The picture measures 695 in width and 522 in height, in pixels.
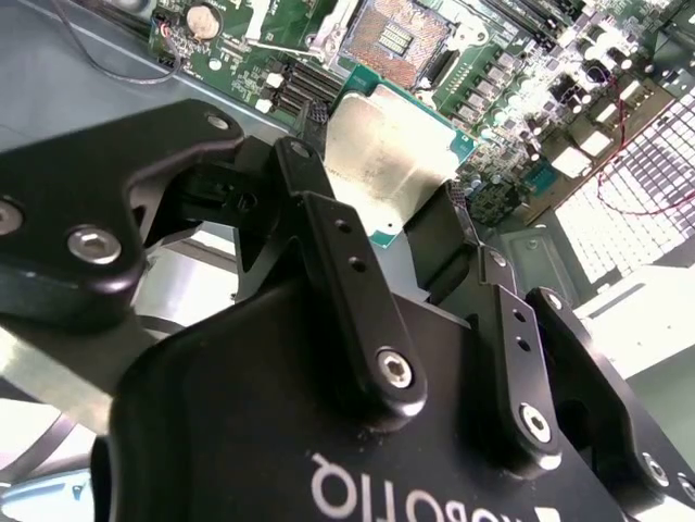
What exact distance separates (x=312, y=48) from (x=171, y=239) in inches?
8.42

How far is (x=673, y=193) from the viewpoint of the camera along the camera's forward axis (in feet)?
0.828

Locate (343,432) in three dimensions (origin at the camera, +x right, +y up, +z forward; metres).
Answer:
(0.000, -0.026, 0.065)

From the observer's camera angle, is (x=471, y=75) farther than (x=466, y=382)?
Yes

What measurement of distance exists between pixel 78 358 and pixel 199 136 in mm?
58

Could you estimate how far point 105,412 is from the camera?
6.2cm

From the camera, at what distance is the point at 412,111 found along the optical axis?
139 millimetres

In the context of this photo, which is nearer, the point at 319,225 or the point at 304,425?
the point at 304,425

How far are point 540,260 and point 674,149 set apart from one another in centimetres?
10.3

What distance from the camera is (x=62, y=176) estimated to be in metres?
0.070

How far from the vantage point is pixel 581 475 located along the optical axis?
0.084 m

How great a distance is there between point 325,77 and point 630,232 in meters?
0.221

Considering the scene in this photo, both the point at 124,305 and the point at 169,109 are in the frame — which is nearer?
the point at 124,305

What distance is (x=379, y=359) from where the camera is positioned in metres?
0.069

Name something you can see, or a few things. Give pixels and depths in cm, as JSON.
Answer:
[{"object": "cpu", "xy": [391, 152], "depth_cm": 14.4}]

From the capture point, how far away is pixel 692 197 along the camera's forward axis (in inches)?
9.53

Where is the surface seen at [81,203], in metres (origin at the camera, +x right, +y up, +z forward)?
(-0.042, 0.009, 0.068)

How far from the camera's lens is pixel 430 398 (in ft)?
0.258
